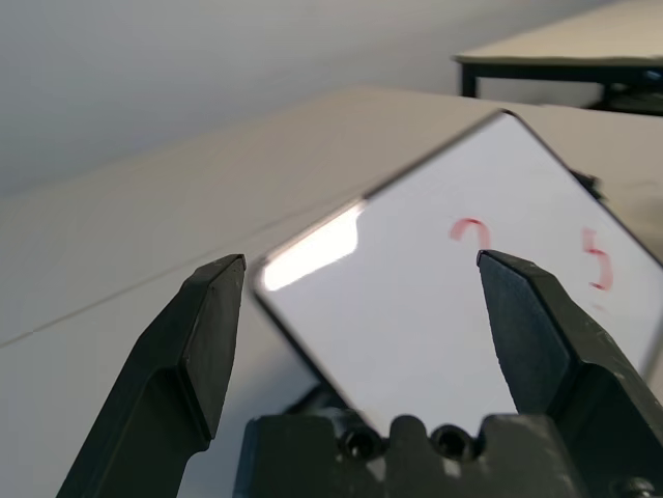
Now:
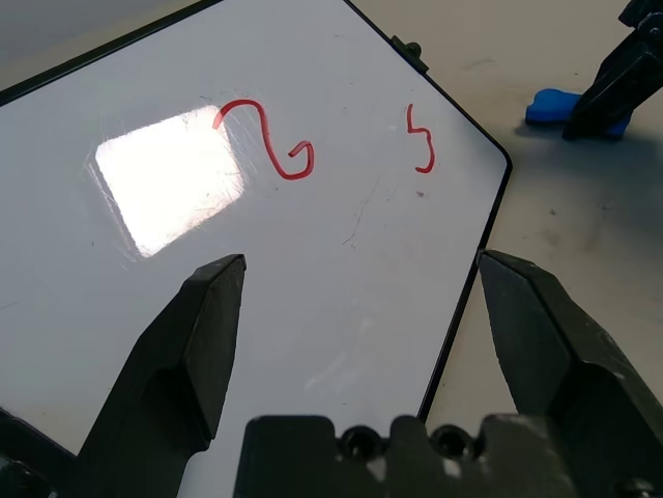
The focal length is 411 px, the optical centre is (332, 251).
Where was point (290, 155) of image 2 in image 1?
hidden
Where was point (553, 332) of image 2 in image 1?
on the gripper
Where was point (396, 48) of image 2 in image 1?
[577, 178]
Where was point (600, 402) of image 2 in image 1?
on the gripper
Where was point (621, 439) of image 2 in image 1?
on the gripper
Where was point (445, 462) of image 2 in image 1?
on the gripper
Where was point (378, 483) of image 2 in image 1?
on the gripper
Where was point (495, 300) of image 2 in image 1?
on the gripper
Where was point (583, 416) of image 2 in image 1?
on the gripper
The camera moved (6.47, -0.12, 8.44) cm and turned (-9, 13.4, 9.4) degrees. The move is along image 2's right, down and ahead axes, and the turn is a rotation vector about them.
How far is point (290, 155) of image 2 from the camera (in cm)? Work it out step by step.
Match in image 1: hidden, so can't triangulate
Depth by eye ≈ 20.8 cm
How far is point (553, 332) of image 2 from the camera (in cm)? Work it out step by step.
Match in image 1: it moves with the camera, so can't triangulate
Depth by eye ≈ 8.2 cm
